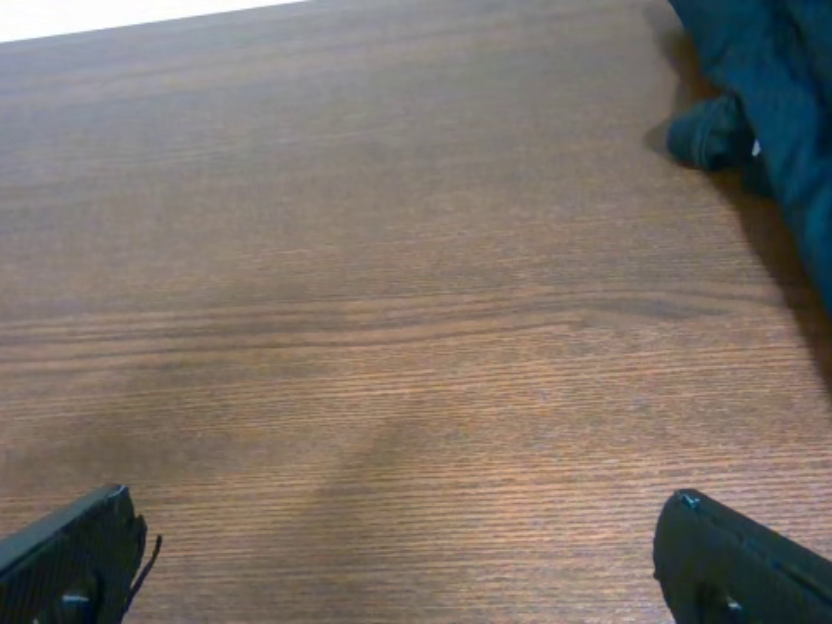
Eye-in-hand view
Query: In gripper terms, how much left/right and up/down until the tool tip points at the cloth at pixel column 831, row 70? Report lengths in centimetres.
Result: 21.2 centimetres right; 6.5 centimetres up
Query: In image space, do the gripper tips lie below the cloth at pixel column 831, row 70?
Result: yes
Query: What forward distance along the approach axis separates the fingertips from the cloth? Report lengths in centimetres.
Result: around 22.8 centimetres
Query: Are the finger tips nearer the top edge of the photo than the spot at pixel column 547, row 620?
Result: yes
